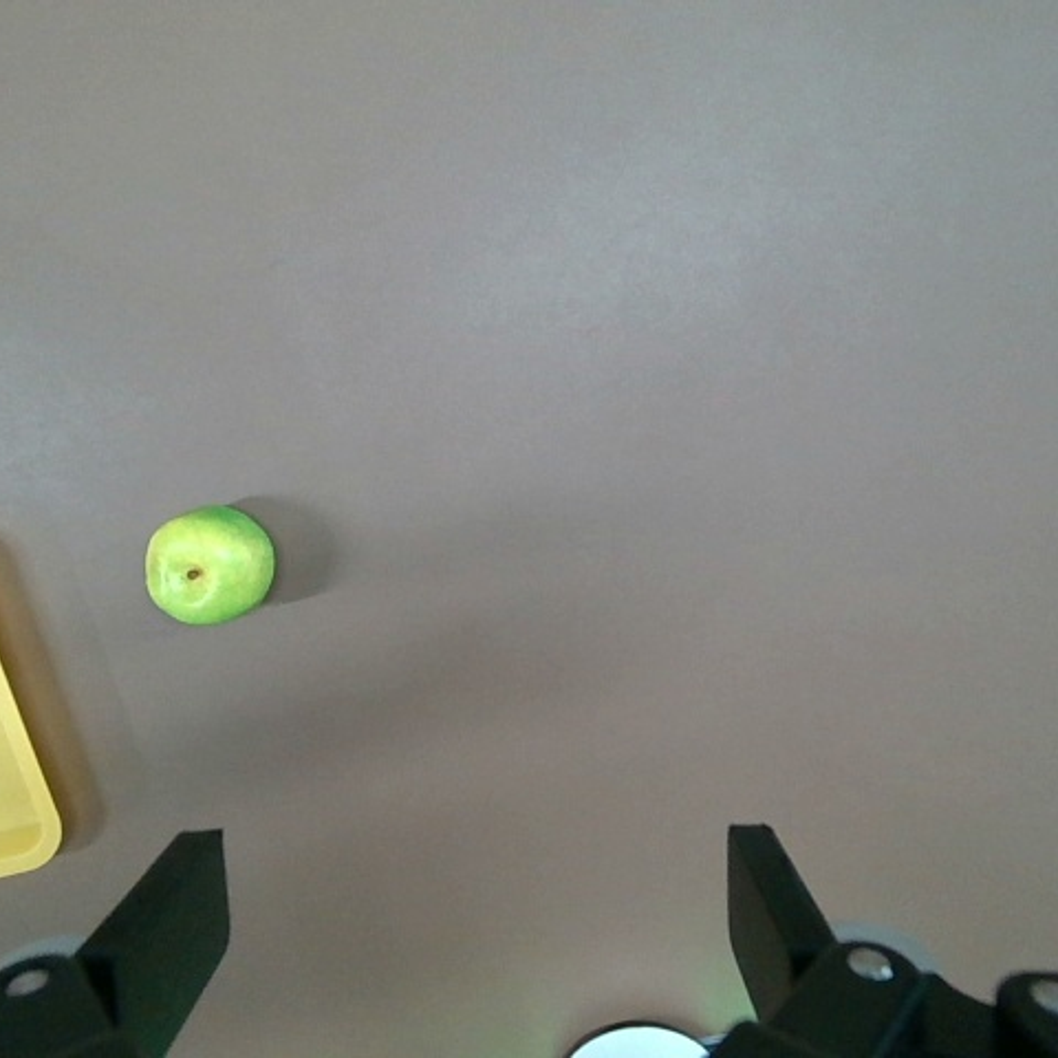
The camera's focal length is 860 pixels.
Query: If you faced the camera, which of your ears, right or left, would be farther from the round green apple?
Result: left
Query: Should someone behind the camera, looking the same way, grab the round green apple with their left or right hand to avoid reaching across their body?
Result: left
